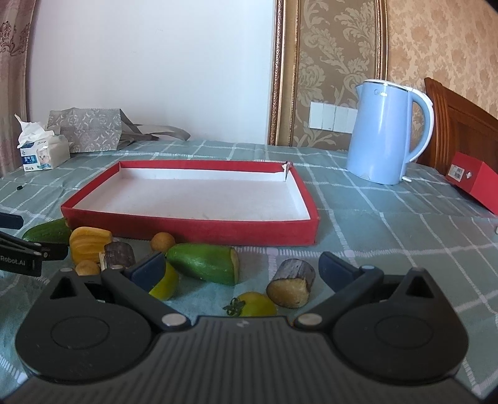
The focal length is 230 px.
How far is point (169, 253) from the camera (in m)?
0.206
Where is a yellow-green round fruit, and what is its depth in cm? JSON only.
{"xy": [251, 303], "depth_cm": 14.4}
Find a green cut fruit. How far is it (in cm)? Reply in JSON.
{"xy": [208, 263], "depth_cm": 18.9}
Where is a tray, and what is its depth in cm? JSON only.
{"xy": [199, 201], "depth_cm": 33.6}
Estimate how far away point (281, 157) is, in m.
0.575
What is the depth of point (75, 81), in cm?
75.7
